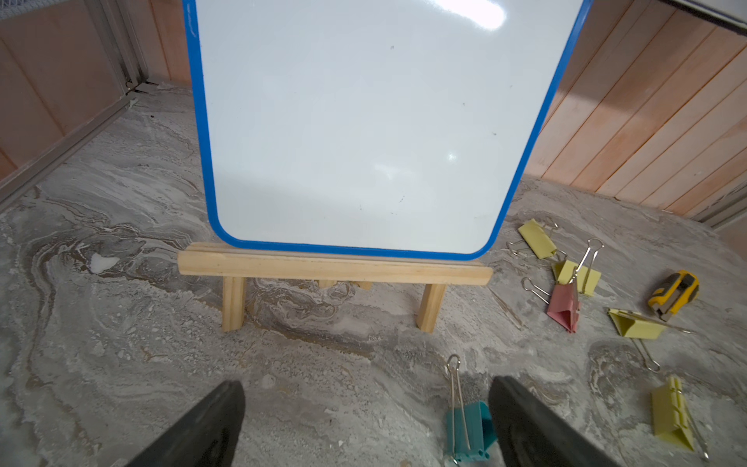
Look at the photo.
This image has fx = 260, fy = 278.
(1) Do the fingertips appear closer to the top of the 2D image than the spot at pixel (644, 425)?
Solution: yes
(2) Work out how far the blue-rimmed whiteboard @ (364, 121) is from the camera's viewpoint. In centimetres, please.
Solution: 15.2
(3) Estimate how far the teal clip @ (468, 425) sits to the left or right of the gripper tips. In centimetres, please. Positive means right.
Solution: 7.2
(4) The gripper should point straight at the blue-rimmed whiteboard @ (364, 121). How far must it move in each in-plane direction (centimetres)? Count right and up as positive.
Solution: -0.2, 7.6
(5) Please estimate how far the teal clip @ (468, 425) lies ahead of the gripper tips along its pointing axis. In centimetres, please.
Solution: 4.8
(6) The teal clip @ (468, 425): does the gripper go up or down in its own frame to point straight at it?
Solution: down
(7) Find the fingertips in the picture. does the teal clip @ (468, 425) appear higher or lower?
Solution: lower
